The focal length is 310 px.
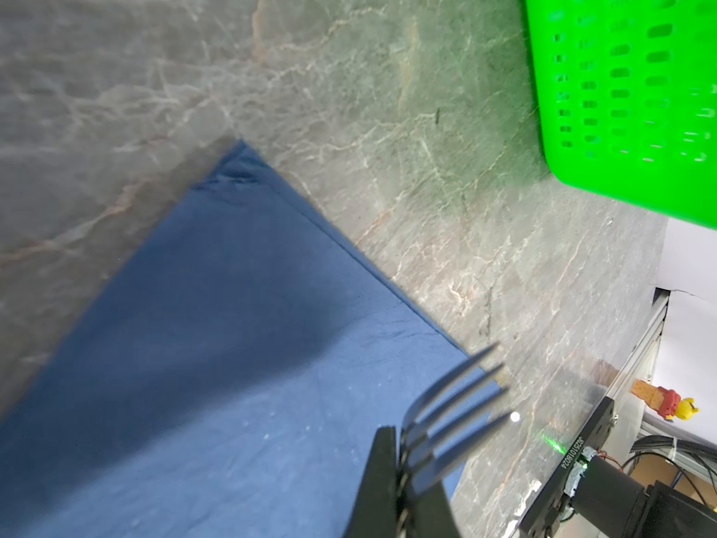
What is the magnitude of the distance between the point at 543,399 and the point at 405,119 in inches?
9.81

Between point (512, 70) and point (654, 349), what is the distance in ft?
1.899

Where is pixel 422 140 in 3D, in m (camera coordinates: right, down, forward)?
(0.026, -0.047, 0.121)

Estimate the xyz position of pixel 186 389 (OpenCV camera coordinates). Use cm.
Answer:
(-4.8, 3.2, 9.6)

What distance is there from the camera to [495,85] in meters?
0.134

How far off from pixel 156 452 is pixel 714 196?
0.195 metres

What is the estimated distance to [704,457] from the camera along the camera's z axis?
19.65 inches

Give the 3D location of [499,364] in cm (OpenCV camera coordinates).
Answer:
(8.9, 5.6, 18.8)

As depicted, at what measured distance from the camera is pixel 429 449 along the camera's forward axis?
0.080 metres

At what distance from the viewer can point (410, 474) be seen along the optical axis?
0.239 feet

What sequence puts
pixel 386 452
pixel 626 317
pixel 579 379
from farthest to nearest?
pixel 626 317, pixel 579 379, pixel 386 452

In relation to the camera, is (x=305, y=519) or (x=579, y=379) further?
(x=579, y=379)

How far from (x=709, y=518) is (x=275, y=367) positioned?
39.1cm

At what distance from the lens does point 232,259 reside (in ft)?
0.309

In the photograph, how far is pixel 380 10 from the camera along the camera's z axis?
99 mm

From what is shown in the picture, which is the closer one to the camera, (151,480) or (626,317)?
(151,480)

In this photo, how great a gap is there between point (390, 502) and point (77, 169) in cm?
9.4

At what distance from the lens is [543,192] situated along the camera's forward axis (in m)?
0.176

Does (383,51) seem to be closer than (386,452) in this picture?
No

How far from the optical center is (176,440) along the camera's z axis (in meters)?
0.098

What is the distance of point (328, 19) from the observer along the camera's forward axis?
3.65 inches

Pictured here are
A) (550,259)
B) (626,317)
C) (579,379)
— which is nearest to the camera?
(550,259)

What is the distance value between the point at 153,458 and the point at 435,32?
0.157 m
